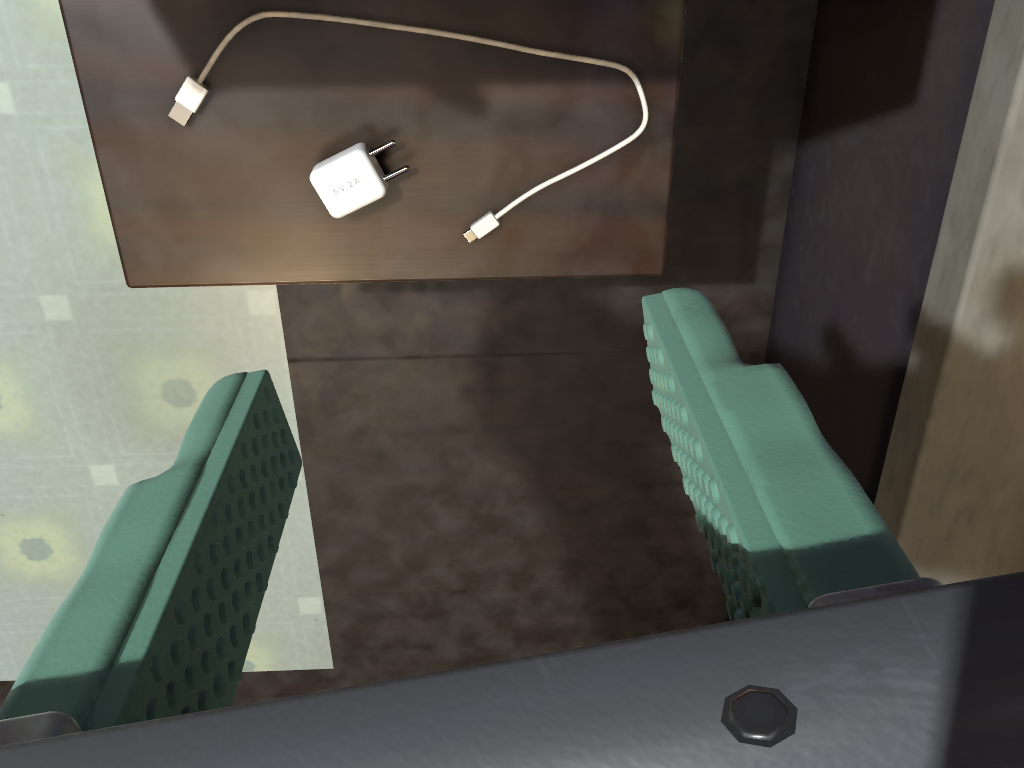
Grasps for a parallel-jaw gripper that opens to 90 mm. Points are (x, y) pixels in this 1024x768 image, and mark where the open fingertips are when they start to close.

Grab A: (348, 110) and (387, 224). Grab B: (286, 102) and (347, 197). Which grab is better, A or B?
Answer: A

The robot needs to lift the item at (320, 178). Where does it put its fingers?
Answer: [[340, 132], [384, 206]]

